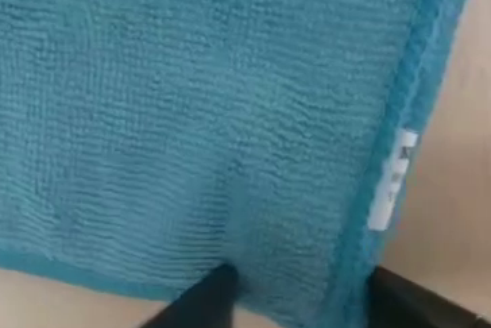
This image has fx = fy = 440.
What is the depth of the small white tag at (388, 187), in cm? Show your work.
Real size ~ 2.1 cm
Edges: (374, 230), (407, 131)
Apparent size = sqrt((407 - 374)**2 + (230 - 131)**2) = 104 px
Depth = focal length * real size / apparent size = 440 * 2.1 / 104 = 8.9 cm
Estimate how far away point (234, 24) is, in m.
0.085
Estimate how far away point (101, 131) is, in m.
0.092
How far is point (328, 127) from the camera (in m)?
0.088
